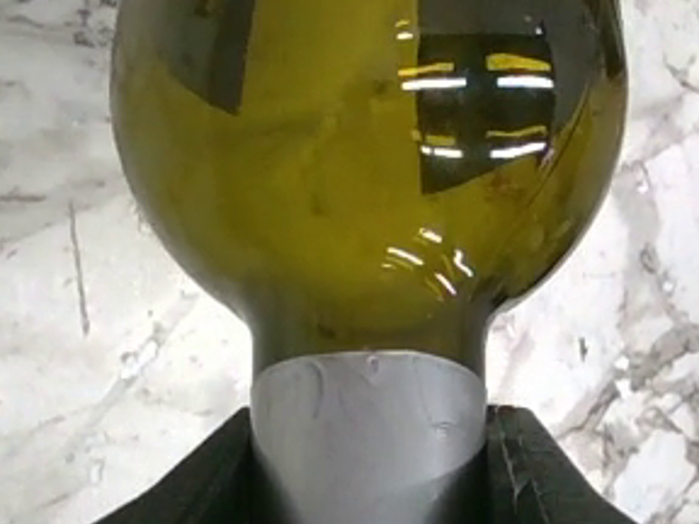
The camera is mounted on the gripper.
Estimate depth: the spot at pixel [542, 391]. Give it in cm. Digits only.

36.8

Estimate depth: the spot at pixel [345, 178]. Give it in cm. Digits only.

12.2

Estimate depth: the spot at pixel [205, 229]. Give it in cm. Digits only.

12.8

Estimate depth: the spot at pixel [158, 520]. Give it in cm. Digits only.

9.9

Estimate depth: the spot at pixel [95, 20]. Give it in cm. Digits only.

24.9

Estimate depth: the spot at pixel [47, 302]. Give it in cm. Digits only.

25.1

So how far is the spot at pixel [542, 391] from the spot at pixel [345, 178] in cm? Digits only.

26.2

